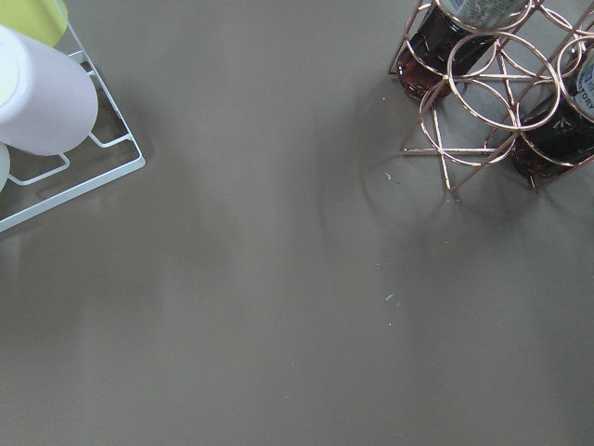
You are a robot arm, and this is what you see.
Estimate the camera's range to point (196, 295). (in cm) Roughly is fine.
35 cm.
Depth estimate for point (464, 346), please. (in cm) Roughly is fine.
36 cm.
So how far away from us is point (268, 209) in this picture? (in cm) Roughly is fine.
38 cm.
